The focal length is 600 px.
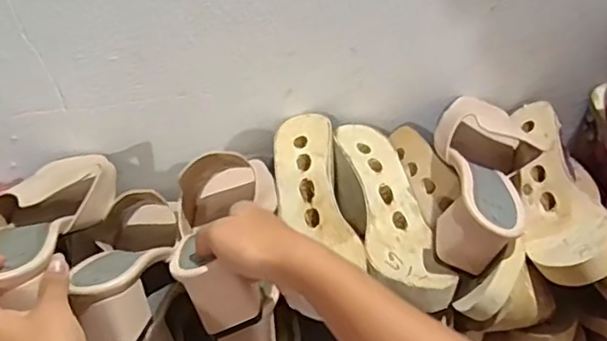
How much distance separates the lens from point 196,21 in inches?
21.57

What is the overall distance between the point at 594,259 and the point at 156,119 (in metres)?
0.430

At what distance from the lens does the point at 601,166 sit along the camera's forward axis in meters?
0.670

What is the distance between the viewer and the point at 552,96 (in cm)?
67.5

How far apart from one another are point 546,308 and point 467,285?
0.313 feet

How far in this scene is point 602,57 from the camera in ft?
2.128

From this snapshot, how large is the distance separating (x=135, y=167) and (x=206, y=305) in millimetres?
255

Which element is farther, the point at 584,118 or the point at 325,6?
the point at 584,118

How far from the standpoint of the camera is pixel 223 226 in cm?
42.1

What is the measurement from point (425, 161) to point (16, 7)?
0.400 meters

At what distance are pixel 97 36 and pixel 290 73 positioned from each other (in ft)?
0.607

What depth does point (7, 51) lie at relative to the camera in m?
0.541

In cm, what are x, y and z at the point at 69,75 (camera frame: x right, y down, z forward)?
(-21.9, -9.0, 56.5)

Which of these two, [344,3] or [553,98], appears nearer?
[344,3]

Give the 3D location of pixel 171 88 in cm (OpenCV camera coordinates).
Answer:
(-13.0, -8.1, 59.3)

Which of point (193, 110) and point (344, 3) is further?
point (193, 110)

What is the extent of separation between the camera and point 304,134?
0.619 m

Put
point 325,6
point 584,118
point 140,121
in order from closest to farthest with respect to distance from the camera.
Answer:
1. point 325,6
2. point 140,121
3. point 584,118

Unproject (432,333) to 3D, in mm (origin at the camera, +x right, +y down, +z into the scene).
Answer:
(75, 95, 346)

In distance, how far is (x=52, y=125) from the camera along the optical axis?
23.69 inches

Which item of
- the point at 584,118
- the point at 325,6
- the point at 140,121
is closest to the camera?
the point at 325,6

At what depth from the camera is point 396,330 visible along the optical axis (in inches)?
13.79

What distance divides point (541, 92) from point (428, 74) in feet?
0.456
